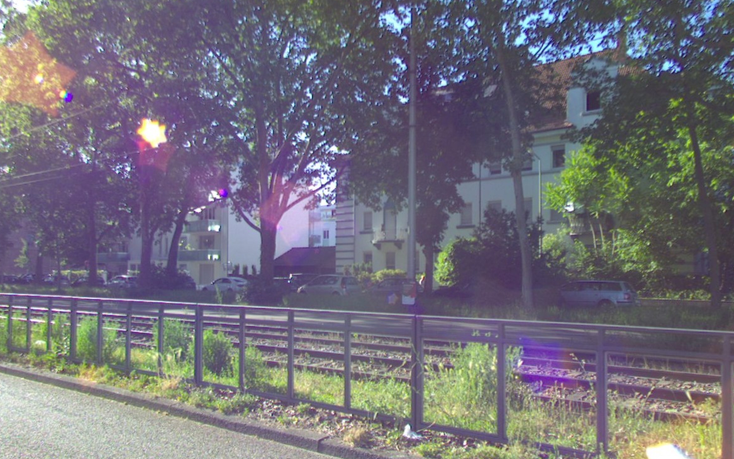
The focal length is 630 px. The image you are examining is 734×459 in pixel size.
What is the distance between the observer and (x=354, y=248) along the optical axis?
2057 inches

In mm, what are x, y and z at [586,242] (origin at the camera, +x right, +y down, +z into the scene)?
(13955, 796, 40775)

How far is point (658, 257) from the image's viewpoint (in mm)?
34396

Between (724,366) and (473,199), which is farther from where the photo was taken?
(473,199)

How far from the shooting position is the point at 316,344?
1309 cm

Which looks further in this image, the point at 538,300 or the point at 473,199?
the point at 473,199

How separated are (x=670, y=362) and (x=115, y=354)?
8638 millimetres

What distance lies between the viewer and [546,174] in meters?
42.6

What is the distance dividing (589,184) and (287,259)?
90.9ft

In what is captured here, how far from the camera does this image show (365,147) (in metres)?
32.0

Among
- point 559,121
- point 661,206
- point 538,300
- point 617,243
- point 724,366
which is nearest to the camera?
point 724,366

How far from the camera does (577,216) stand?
41.0 m

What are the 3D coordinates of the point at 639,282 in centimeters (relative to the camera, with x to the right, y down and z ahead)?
(1529, 291, 3599)

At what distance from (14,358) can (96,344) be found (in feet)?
6.93

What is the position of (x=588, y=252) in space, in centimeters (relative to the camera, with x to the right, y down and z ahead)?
(1284, 129, 3715)

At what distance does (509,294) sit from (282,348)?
48.0ft

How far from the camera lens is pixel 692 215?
3389cm

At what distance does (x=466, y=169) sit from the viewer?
30956mm

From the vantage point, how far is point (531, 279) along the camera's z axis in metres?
21.9

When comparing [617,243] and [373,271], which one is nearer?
[617,243]

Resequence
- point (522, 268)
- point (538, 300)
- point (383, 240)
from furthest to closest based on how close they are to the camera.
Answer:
point (383, 240), point (538, 300), point (522, 268)

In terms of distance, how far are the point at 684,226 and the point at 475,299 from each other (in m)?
19.9

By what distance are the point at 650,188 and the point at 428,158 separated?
17.0 meters
